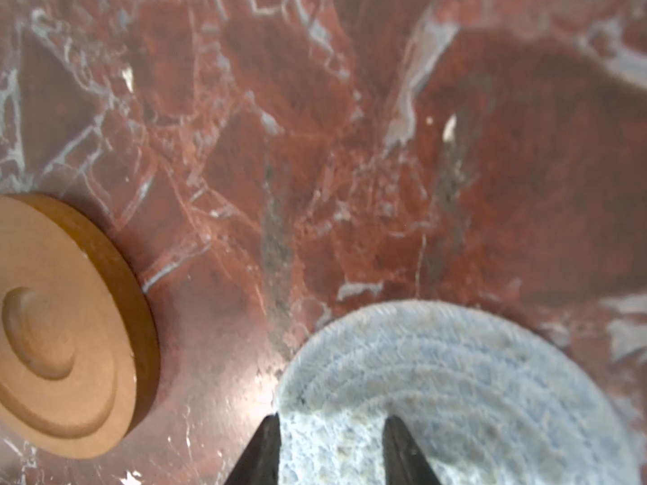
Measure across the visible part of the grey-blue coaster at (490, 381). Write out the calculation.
Real span ≈ 10.1 cm
Edges: (277, 412), (615, 412)
Span in the image = 615 − 277 = 338 px
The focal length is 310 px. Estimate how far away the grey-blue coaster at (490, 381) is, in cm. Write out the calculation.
Distance = focal length × real span ÷ span in the image = 310 × 10.1 ÷ 338 = 9.3 cm
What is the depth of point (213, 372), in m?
0.117
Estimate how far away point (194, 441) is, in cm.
12.8
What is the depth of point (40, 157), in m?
0.118
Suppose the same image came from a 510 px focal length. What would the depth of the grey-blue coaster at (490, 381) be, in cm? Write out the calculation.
Distance = focal length × real span ÷ span in the image = 510 × 10.1 ÷ 338 = 15.2 cm
